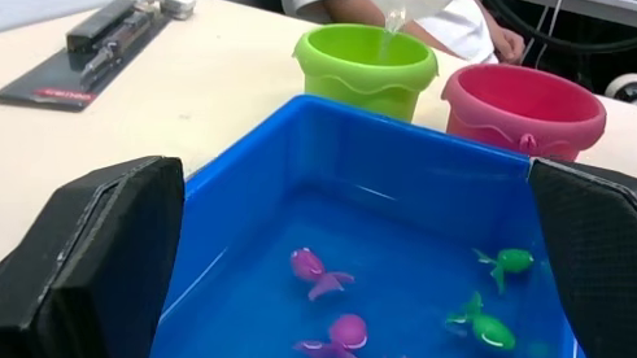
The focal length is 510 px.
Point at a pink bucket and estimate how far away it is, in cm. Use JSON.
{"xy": [536, 127], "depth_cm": 32.0}
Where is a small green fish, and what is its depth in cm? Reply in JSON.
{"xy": [491, 331], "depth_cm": 25.8}
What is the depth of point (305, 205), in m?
0.352
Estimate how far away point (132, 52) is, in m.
0.587
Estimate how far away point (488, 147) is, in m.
0.306
